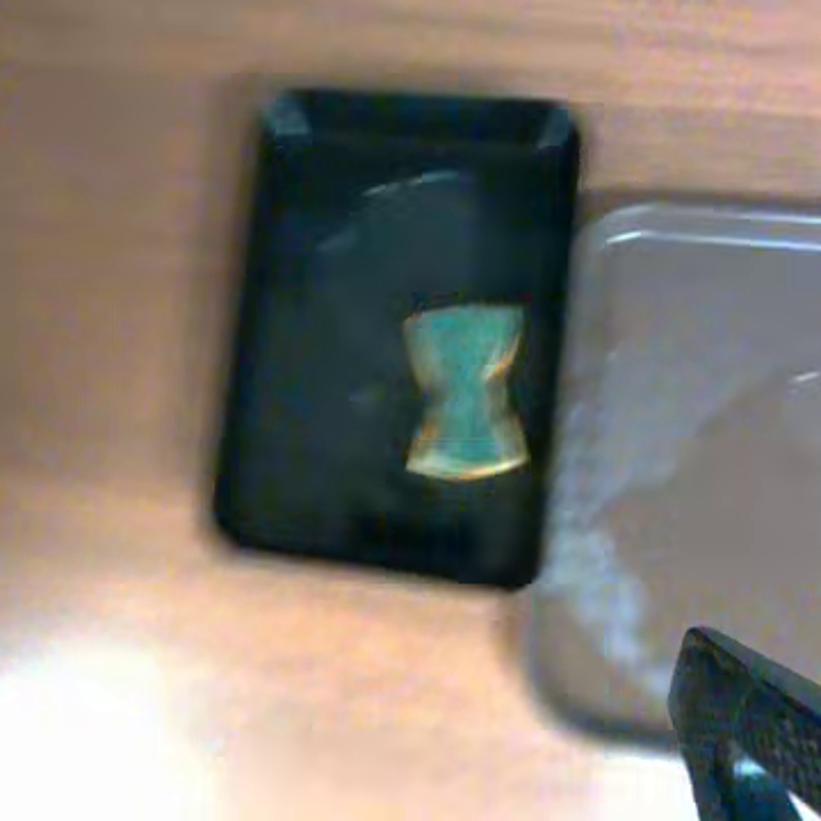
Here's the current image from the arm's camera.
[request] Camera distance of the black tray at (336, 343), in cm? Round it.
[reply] 45
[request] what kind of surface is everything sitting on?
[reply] Light wood-grain surface
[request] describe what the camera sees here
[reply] A blurry view of a black tray holding a small green piece that's pinched in the middle, next to a larger grey tray on a wood-grain surface, with part of a dark gripper at the lower right.
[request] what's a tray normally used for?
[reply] Holding or carrying items
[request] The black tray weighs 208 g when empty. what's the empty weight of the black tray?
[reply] 208 g
